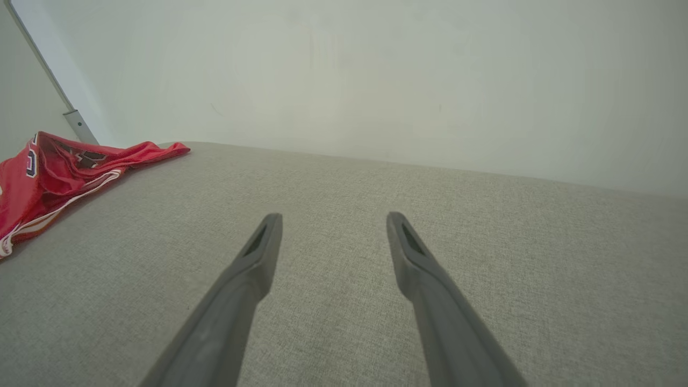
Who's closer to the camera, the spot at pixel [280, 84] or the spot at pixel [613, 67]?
spot at pixel [613, 67]
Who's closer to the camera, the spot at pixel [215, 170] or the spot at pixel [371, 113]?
spot at pixel [215, 170]
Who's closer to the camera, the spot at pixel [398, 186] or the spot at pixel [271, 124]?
spot at pixel [398, 186]
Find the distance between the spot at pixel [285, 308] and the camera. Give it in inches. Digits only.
6.7
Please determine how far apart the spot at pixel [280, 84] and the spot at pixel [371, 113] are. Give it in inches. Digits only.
7.5
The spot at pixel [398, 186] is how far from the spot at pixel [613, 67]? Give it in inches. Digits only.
12.0
